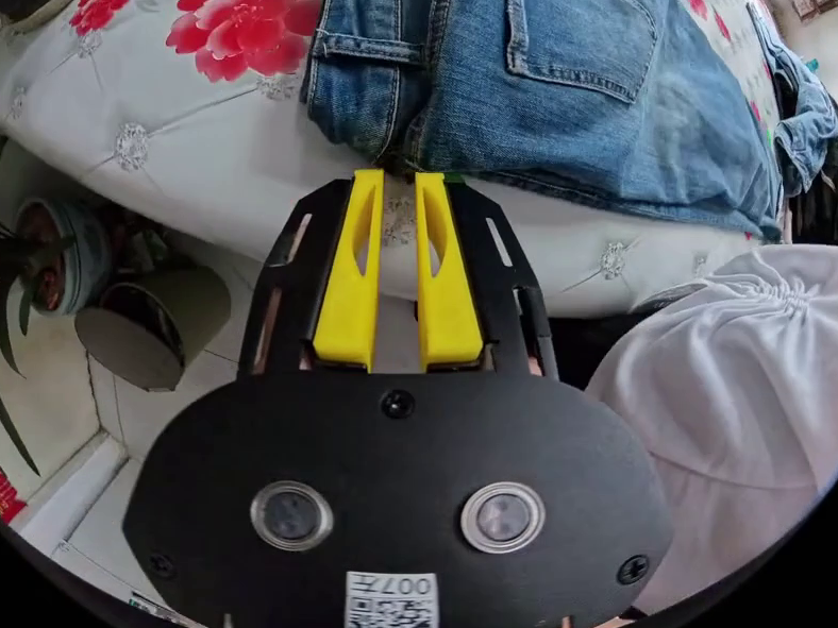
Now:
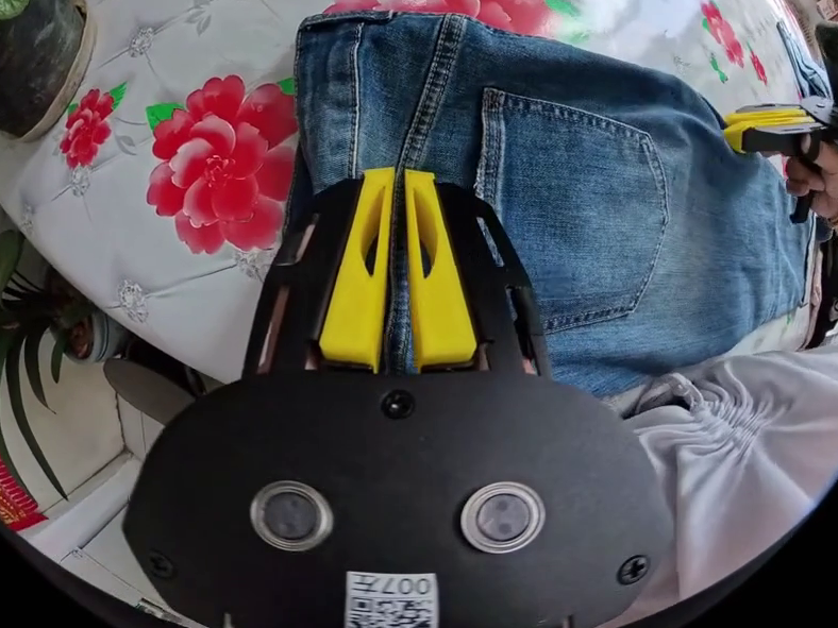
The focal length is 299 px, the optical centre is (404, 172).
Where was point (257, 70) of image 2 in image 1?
out of view
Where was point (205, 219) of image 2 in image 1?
[229, 52]
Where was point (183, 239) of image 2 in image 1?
[202, 71]
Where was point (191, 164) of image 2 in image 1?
[218, 11]
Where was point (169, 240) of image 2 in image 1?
[186, 75]
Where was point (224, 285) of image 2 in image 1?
[241, 109]
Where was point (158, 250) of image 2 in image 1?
[172, 86]
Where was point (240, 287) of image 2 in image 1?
[261, 113]
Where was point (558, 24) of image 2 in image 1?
out of view
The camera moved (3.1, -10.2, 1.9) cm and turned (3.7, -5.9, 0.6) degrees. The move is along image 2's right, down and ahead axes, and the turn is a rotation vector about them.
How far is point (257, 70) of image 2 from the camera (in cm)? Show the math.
In image 1: out of view, so can't triangulate
Depth ≈ 20.3 cm
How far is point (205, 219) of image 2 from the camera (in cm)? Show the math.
In image 1: (229, 52)
Lens distortion: too large to triangulate
Depth ≈ 17.5 cm
